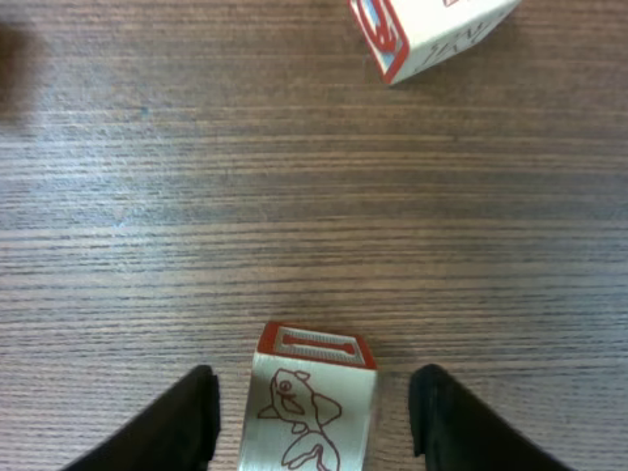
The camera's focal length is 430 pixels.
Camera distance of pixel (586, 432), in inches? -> 5.2
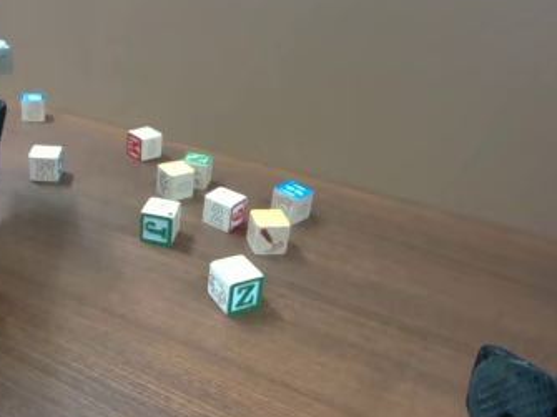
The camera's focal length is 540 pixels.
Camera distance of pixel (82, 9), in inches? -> 26.1
